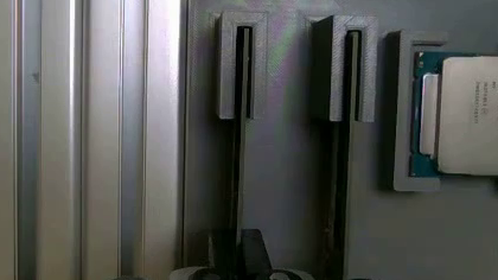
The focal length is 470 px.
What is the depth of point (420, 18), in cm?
17.5
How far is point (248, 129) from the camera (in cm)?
17.5
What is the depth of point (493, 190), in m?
0.180
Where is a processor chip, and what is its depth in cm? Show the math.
Pixel: (491, 95)
Edge pixels: (488, 174), (492, 57)
Apparent span = √((492 - 488)² + (174 - 57)²) = 117 px
True span ≈ 4.2 cm
Distance from the camera = focal length × true span / apparent span = 470 × 4.2 / 117 = 16.9 cm
